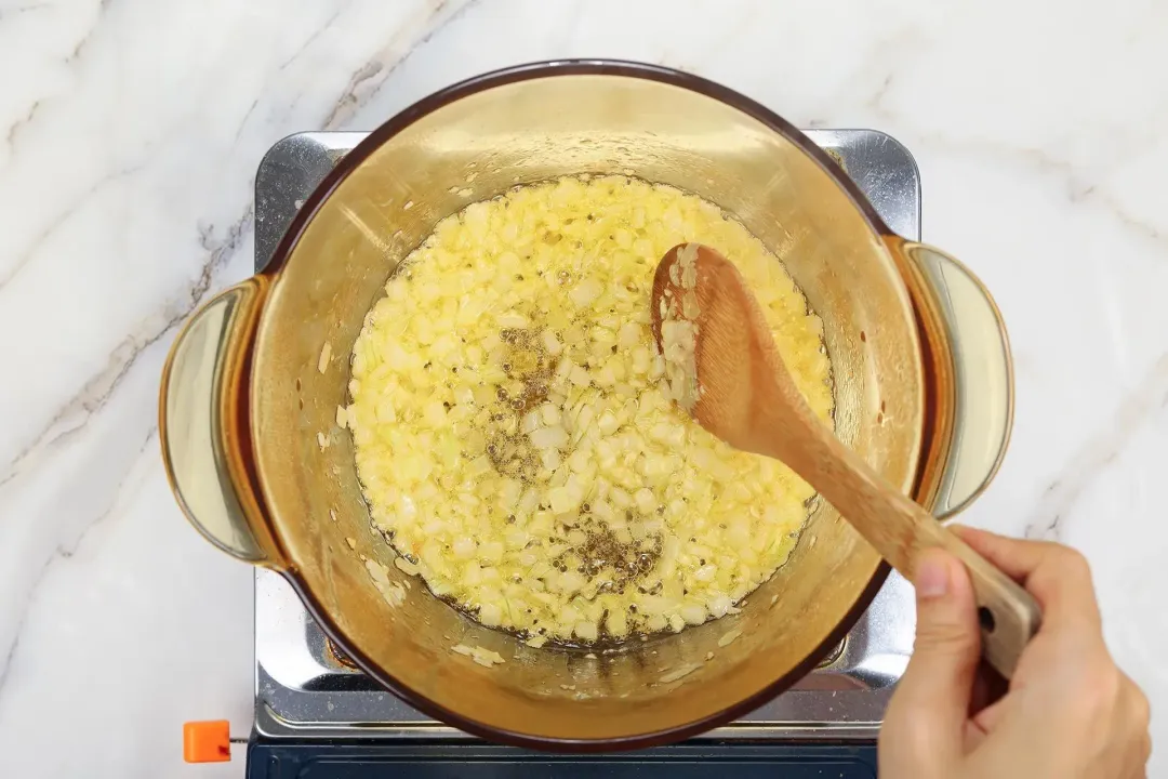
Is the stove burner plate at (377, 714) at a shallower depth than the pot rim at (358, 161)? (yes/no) no
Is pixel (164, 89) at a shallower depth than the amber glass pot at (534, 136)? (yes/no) no
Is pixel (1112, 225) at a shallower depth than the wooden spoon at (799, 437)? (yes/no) no
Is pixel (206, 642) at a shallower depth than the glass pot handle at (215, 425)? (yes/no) no
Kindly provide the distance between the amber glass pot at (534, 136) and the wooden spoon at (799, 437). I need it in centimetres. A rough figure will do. Straight-line distance, the amber glass pot at (534, 136) to the wooden spoon at (799, 437): 17 centimetres.
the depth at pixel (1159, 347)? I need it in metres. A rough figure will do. The distance between the lens and pixel (1159, 347) is 0.55 metres.
